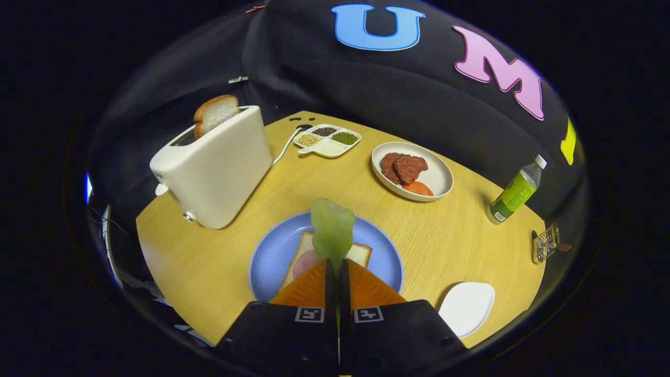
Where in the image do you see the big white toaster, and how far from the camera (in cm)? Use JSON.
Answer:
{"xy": [214, 167], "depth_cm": 19.0}

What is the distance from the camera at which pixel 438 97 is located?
0.372 metres

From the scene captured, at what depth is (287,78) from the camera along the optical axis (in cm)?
57.6

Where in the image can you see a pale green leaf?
[332,230]

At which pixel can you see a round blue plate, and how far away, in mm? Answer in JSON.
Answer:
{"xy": [272, 256], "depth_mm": 210}

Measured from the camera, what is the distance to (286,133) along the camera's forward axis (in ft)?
1.630

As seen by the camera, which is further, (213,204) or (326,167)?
(326,167)

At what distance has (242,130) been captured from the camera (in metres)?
0.222

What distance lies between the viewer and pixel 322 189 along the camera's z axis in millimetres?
333

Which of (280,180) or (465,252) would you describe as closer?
(465,252)

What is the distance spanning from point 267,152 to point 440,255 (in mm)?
398

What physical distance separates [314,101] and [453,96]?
1.782 ft

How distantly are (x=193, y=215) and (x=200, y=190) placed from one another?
6.8 centimetres

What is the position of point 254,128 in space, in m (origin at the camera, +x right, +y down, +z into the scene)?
(-0.148, -0.133, 0.251)

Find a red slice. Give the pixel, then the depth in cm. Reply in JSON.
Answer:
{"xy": [417, 188], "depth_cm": 33.8}

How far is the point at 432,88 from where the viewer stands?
1.176ft

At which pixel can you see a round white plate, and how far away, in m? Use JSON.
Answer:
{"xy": [436, 177], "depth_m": 0.379}

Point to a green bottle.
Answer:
[516, 191]

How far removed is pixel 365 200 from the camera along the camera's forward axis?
0.320m

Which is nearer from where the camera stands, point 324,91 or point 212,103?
point 212,103

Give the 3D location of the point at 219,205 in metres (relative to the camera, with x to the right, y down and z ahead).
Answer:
(-0.186, 0.018, 0.219)

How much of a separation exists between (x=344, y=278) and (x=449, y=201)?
33.3 centimetres

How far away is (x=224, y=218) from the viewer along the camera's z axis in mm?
235
